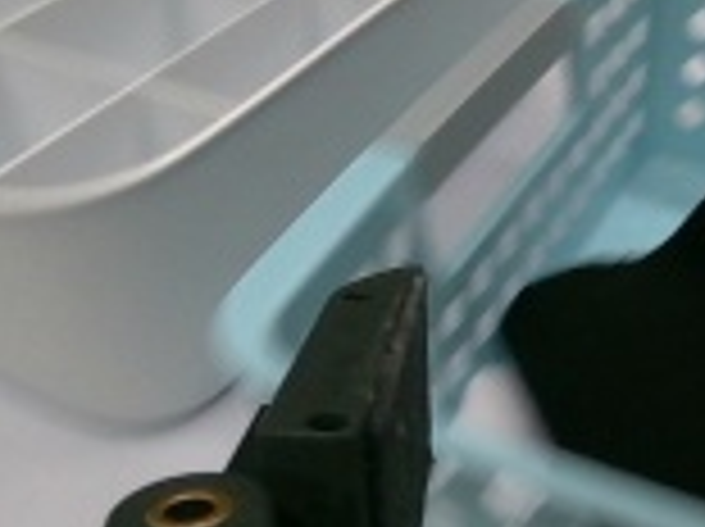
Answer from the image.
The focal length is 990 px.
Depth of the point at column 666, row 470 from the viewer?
211 mm

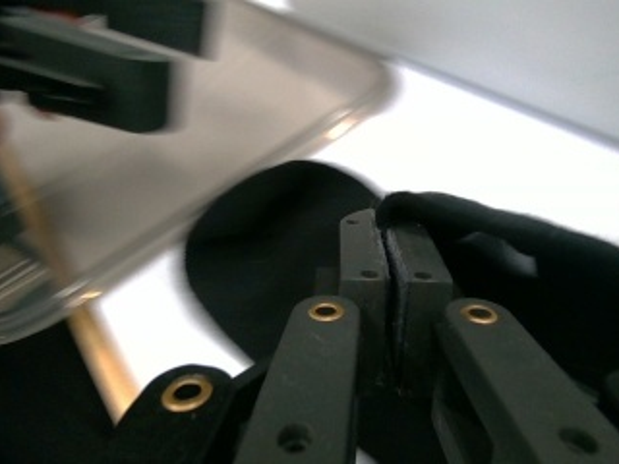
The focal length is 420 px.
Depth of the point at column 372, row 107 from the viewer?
216 mm

